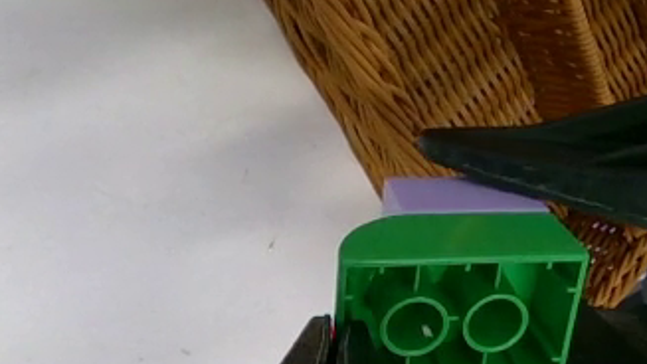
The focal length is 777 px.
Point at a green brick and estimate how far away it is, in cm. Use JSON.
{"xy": [463, 301], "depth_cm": 14.7}
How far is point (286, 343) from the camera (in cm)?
36.2
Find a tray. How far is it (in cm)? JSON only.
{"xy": [333, 14], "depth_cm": 25.7}
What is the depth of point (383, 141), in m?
0.324
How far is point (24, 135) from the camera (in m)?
0.269
